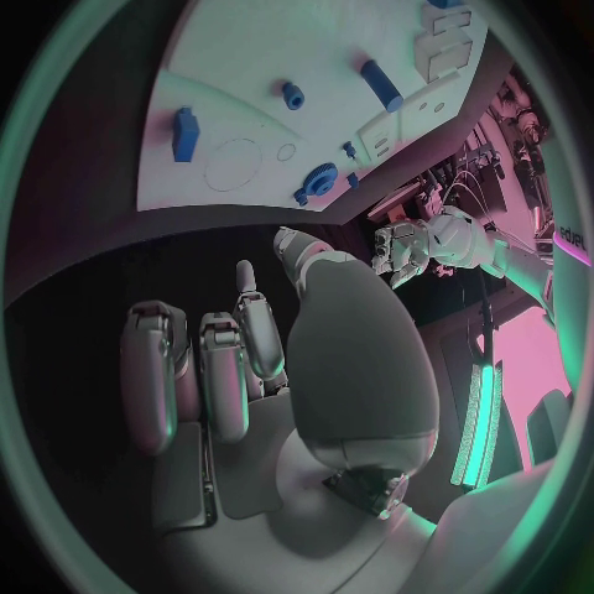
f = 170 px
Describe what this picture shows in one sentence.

A fisheye wrist view of a grey robot hand near a white table with scattered blue parts, with another robot hand and a glowing teal light strip off to the right.

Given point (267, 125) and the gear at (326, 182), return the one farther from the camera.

The gear at (326, 182).

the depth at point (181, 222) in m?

0.182 metres.

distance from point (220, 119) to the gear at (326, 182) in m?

0.181 metres.

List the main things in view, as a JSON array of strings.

["grey robot hand", "second robot hand and arm", "white tabletop", "blue gear", "blue cylinder", "blue block", "small blue parts", "white slotted pieces", "teal light strip"]

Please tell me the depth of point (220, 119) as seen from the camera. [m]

0.093 metres.

